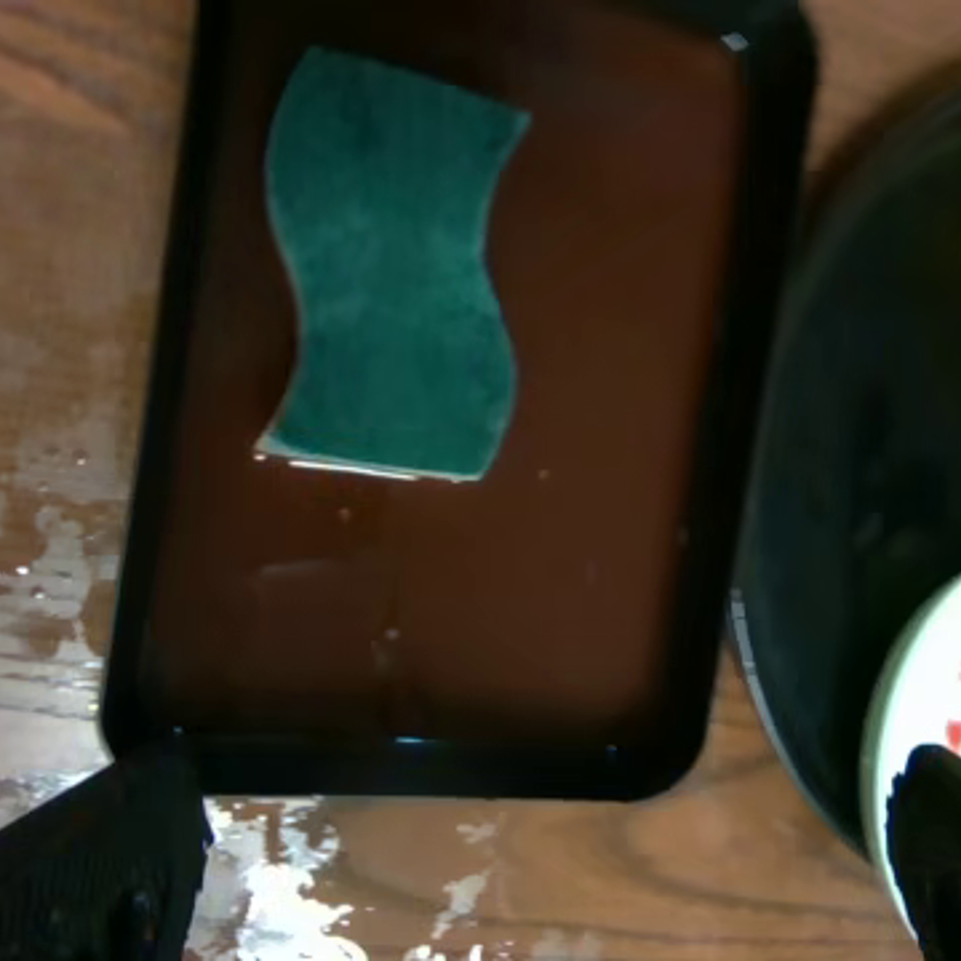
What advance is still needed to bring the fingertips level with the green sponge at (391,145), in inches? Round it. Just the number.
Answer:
8
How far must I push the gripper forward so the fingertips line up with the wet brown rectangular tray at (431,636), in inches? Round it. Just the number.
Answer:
7
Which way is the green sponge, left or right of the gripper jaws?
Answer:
left
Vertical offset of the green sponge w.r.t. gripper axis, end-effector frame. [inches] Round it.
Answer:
2 up
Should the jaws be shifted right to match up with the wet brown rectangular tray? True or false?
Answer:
false
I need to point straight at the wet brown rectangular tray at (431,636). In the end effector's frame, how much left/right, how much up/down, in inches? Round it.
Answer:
2 left; 4 down
